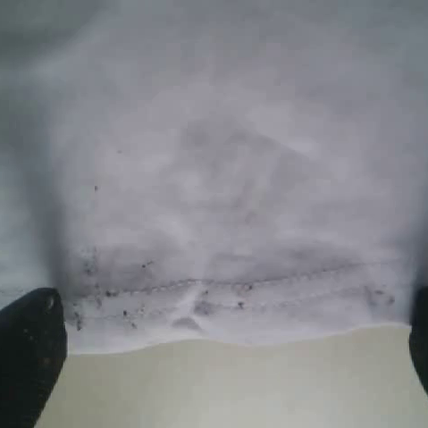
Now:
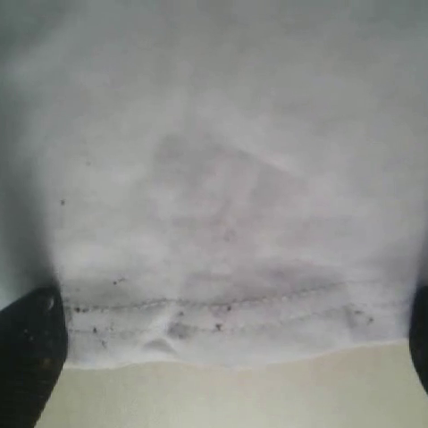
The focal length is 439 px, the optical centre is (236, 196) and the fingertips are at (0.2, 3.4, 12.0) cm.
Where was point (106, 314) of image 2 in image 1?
[136, 297]
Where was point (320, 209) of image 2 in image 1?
[336, 192]
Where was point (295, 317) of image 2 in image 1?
[315, 296]
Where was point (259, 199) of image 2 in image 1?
[278, 183]
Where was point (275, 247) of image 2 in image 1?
[294, 228]
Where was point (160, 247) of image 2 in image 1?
[185, 230]
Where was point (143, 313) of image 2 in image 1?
[171, 293]
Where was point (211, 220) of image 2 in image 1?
[232, 203]
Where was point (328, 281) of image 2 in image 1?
[347, 260]
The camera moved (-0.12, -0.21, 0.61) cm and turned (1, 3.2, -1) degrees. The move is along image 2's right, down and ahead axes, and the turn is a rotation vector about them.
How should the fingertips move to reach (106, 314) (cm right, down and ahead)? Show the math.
In image 1: (136, 297)
Lens distortion: small, but the shift is too small to rely on once the turn is undone
Depth ≈ 12.0 cm
Right of the camera = (x - centre x) · depth / focal length = (106 - 236) · 12.0 / 439 = -3.6 cm
Down from the camera = (y - centre y) · depth / focal length = (314 - 196) · 12.0 / 439 = 3.2 cm
Offset = (right, down, depth) - fingertips = (-3.6, 3.2, 12.0) - (0.2, 3.4, 12.0) = (-3.8, -0.2, 0.0) cm
If I closed now, would that point be between the fingertips? maybe
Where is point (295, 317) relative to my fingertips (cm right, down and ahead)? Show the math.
In image 1: (315, 296)
Lens distortion: small
With the camera's turn undone = (315, 296) rotated by (-1, -3.2, 1) degrees = (288, 304)
Disparity in y = 304 - 317 = -13 px
Pixels from centre = 304 - 196 = 108 px
Depth = (focal length · move down - pixels from centre · move ahead) / disparity = (439 · (-0.21) - 108 · 0.61) / (-13) = (-92.19 - 65.88) / (-13) = -158.07 / (-13) = 12.2 cm
Right of the camera = (x - centre x) · depth / focal length = (295 - 236) · 12.2 / 439 = 1.6 cm
Down from the camera = (y - centre y) · depth / focal length = (317 - 196) · 12.2 / 439 = 3.4 cm
Offset = (right, down, depth) - fingertips = (1.6, 3.4, 12.2) - (0.2, 3.4, 12.0) = (1.4, 0.0, 0.2) cm
If I closed now, would that point be between the fingertips? yes
